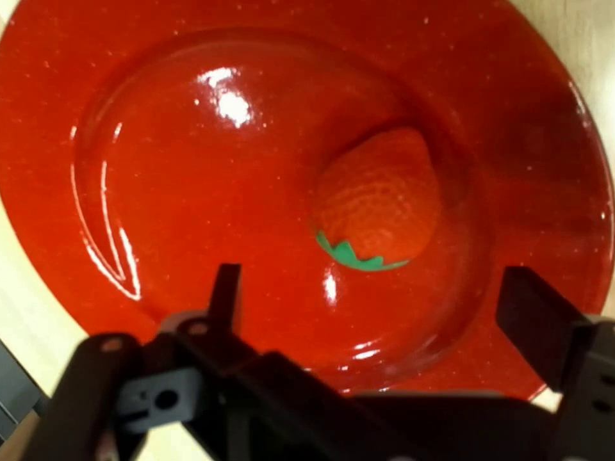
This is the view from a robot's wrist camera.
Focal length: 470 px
What's the range from the camera to the red strawberry near (380, 199)?
[1] 0.075 m
[2] 0.111 m
[3] 0.051 m
[4] 0.163 m
4
distance camera the glossy red plate near (182, 192)
[1] 0.218 m
[2] 0.123 m
1
Need to know the nearer one: the spot at (457, 209) or the spot at (457, 47).
[1] the spot at (457, 209)
[2] the spot at (457, 47)
2
Give me the depth of the spot at (590, 129).
[1] 0.146 m
[2] 0.046 m
[3] 0.082 m
[4] 0.026 m
1
What's the camera depth reading for the spot at (447, 145)?
[1] 0.253 m
[2] 0.393 m
[3] 0.163 m
3
